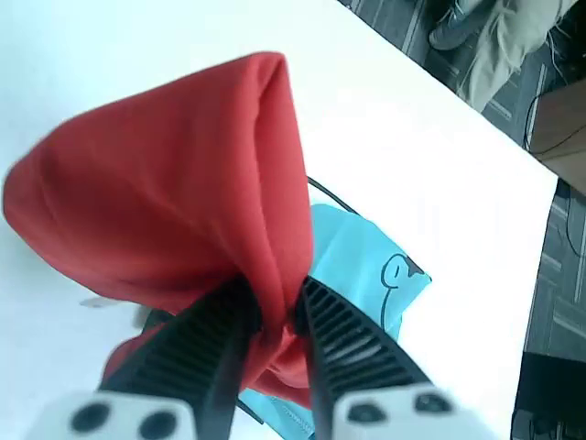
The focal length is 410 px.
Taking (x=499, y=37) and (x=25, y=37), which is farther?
(x=499, y=37)

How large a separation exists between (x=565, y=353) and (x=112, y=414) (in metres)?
1.757

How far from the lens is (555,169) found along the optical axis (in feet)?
4.678

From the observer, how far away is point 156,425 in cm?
7.2

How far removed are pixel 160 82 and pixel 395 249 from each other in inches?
8.75

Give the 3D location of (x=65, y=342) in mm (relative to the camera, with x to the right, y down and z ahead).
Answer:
(-156, 81, 274)

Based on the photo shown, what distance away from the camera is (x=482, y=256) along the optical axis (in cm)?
45.5

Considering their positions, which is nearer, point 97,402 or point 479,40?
point 97,402

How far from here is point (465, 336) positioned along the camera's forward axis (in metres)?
0.431

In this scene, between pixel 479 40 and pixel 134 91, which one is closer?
pixel 134 91

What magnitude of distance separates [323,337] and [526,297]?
0.455m

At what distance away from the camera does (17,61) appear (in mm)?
281

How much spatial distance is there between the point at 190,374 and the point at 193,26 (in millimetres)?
323

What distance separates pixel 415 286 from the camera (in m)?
0.316

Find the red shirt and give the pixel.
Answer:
(173,210)

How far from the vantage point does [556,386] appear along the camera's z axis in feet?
4.049

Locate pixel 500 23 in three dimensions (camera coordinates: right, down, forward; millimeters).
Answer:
(523, -519, 1091)

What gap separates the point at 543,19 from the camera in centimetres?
106.9

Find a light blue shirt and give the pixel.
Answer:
(362,262)
